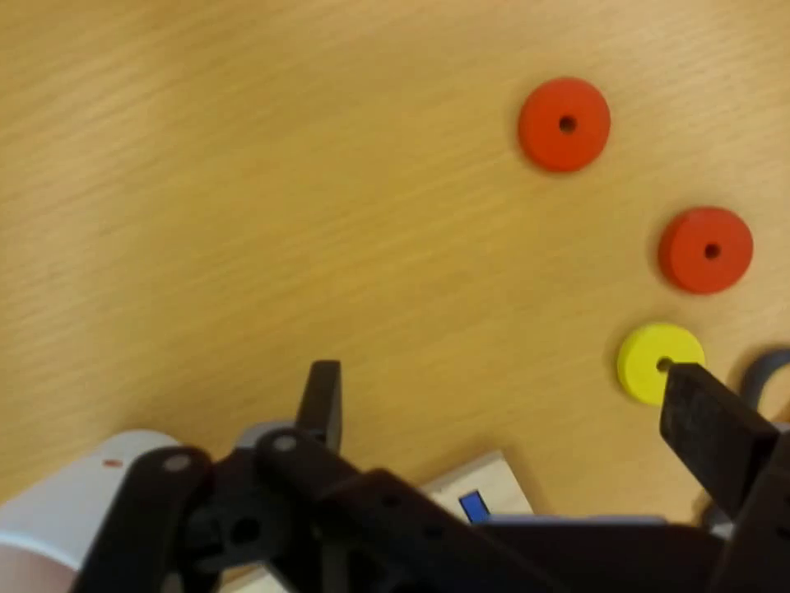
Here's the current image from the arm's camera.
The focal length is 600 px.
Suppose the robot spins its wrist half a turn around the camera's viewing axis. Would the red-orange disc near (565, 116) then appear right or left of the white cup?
left
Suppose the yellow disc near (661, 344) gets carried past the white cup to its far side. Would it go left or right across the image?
left
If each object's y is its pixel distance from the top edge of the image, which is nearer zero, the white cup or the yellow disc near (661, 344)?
the yellow disc
